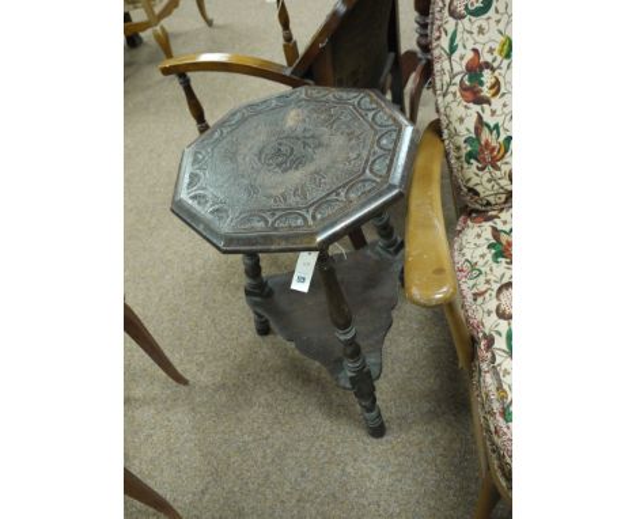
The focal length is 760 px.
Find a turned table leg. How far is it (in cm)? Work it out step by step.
Location: (351, 347)
Edge pixels: (321, 252), (379, 436)
Size in the image = sqrt((379 - 321)^2 + (436 - 252)^2) = 193 px
Real size ≈ 40.6 cm
Distance = focal length * real size / size in the image = 760 * 40.6 / 193 = 159.9 cm
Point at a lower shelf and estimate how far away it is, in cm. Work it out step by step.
Location: (313, 310)
Edge pixels: (276, 332), (397, 287)
Size in the image = sqrt((397 - 276)^2 + (332 - 287)^2) = 129 px
Real size ≈ 32.0 cm
Distance = focal length * real size / size in the image = 760 * 32.0 / 129 = 188.5 cm
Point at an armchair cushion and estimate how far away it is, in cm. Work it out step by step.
Location: (489, 322)
Edge pixels: (481, 213), (503, 480)
Size in the image = sqrt((503 - 481)^2 + (480 - 213)^2) = 268 px
Real size ≈ 49.1 cm
Distance = focal length * real size / size in the image = 760 * 49.1 / 268 = 139.2 cm
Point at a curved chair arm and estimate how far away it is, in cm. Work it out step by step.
Location: (428, 228)
Edge pixels: (428, 125), (428, 305)
Size in the image = 305 - 125 = 180 px
Real size ≈ 30.7 cm
Distance = focal length * real size / size in the image = 760 * 30.7 / 180 = 129.6 cm
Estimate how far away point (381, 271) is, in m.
1.950
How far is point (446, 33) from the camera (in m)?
1.451
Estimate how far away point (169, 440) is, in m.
1.878
